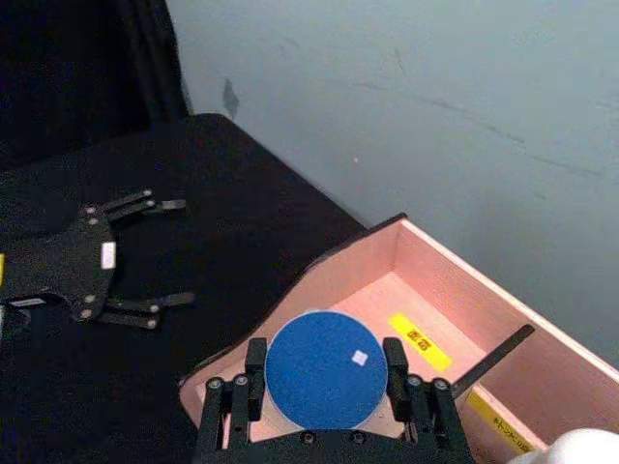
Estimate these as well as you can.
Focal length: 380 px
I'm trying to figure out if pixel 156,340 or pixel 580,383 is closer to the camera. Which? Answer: pixel 580,383
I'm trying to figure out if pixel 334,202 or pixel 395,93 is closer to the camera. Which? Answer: pixel 395,93
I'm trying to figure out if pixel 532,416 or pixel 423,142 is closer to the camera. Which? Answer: pixel 532,416
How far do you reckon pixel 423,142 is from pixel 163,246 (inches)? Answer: 12.7
